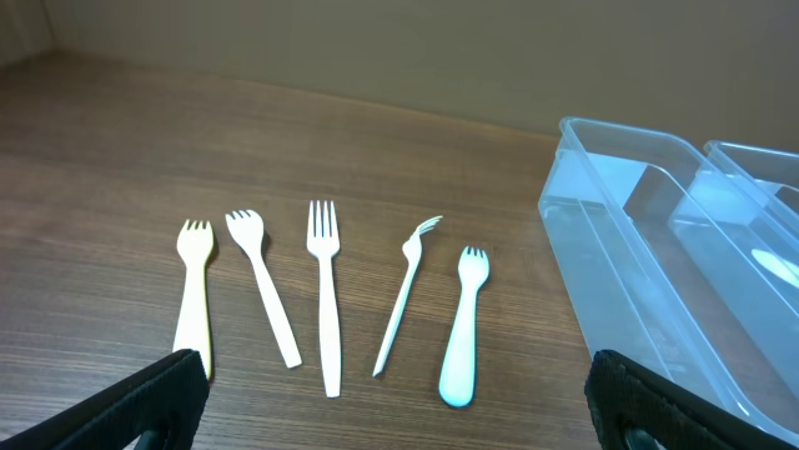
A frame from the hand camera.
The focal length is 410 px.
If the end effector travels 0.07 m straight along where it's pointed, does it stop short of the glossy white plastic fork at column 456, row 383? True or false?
True
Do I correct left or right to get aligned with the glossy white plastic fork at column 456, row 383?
Looks like right.
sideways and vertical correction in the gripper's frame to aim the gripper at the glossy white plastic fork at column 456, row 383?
You'd move 0.037 m to the right and 0.132 m down.
